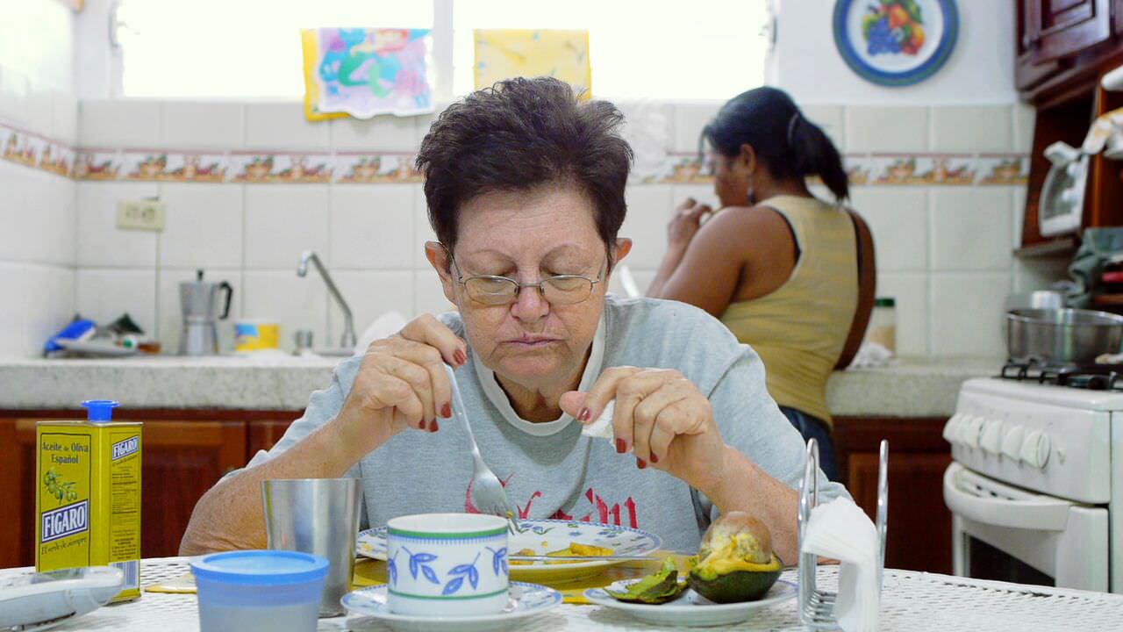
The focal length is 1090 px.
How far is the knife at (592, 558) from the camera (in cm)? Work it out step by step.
Edges: (507, 558), (659, 558)
Physical size parallel to the image plane ≈ 13.5 cm
Size in pixels = 659 − 507 = 152 px
Distance from the camera = focal length × physical size ÷ size in pixels = 1090 × 13.5 ÷ 152 = 96.8 cm
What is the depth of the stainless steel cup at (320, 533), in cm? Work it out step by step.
Edges: (322, 479), (322, 617)
Physical size parallel to the image plane ≈ 10.5 cm
Size in pixels = 617 − 479 = 138 px
Distance from the camera = focal length × physical size ÷ size in pixels = 1090 × 10.5 ÷ 138 = 82.9 cm
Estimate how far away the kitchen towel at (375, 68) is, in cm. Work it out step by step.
Edges: (304, 74), (430, 74)
Physical size parallel to the image plane ≈ 36.7 cm
Size in pixels = 430 − 304 = 126 px
Distance from the camera = focal length × physical size ÷ size in pixels = 1090 × 36.7 ÷ 126 = 317.5 cm
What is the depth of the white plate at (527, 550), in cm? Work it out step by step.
Edges: (355, 550), (660, 550)
Physical size parallel to the image plane ≈ 30.1 cm
Size in pixels = 660 − 355 = 305 px
Distance from the camera = focal length × physical size ÷ size in pixels = 1090 × 30.1 ÷ 305 = 107.6 cm
